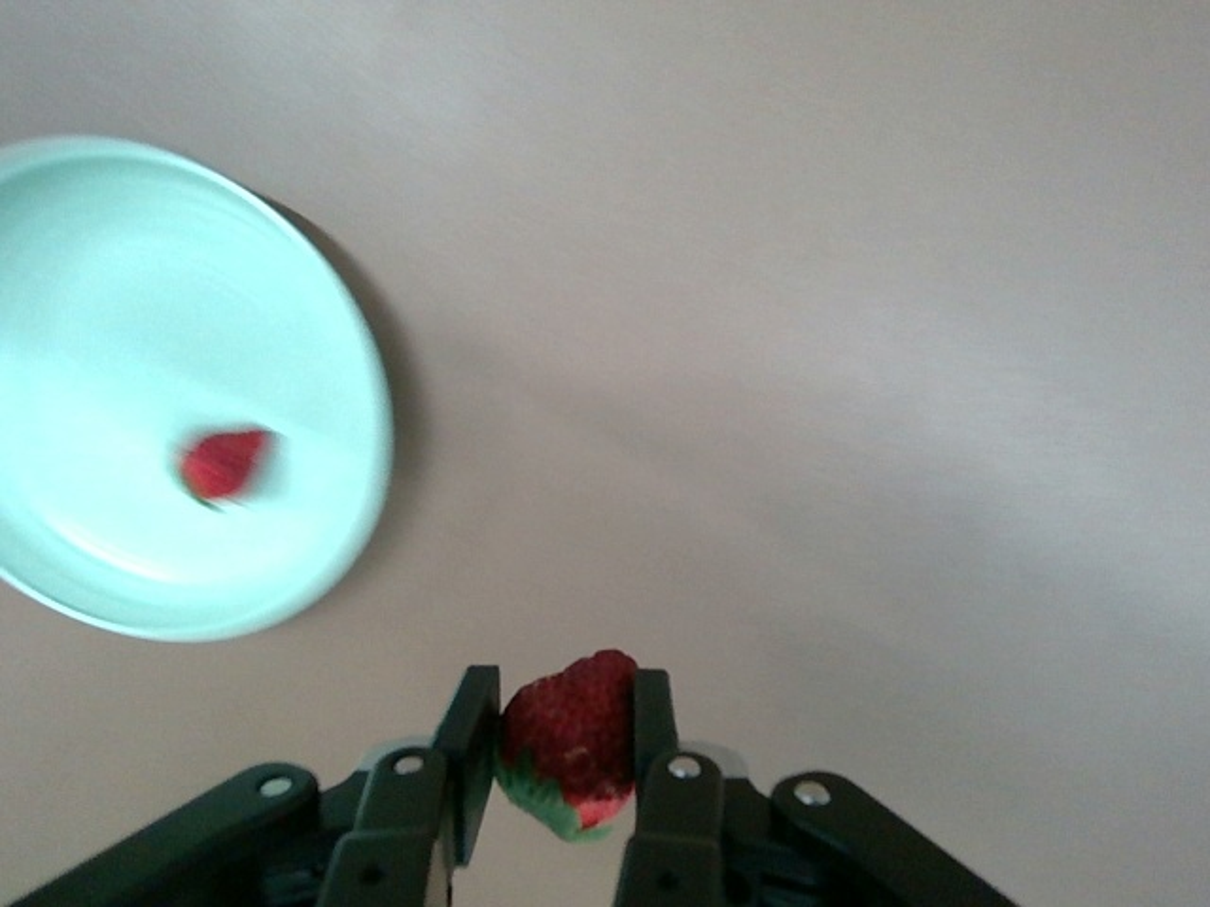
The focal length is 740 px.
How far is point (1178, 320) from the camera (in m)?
0.298
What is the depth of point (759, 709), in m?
0.348
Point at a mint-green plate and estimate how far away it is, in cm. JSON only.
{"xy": [114, 265], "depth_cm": 29.5}
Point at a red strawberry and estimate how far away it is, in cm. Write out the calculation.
Pixel: (571, 726)
Edge pixels: (562, 837), (567, 667)
Size in pixels = √((567 − 562)² + (837 − 667)²) = 170 px
True size ≈ 3.2 cm
Depth = focal length × true size / size in pixels = 740 × 3.2 / 170 = 13.9 cm
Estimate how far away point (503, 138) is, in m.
0.284
